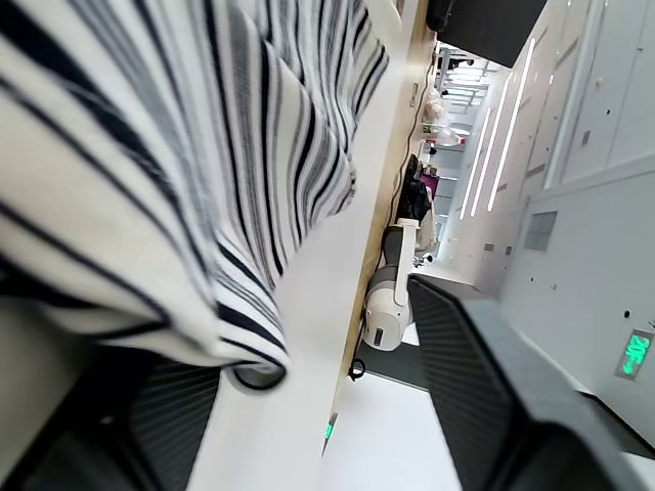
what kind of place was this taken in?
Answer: It's a bright indoor space with white walls and long strip lights, like a lab or workshop.
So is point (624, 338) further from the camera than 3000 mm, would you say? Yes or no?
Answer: No
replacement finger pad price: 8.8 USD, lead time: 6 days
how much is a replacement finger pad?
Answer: A replacement finger pad costs 8.8 USD.
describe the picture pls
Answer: A sideways wrist-camera view shows striped fabric close up on a white surface, with dark ridged gripper fingers at the edges and a white and grey machine in a bright room behind.
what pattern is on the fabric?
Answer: It has dark and grey stripes of varying widths on a white or cream background.
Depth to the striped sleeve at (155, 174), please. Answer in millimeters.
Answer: About 60 mm
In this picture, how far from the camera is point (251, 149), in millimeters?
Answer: About 93 mm
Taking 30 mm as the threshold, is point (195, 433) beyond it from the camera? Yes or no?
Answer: Yes
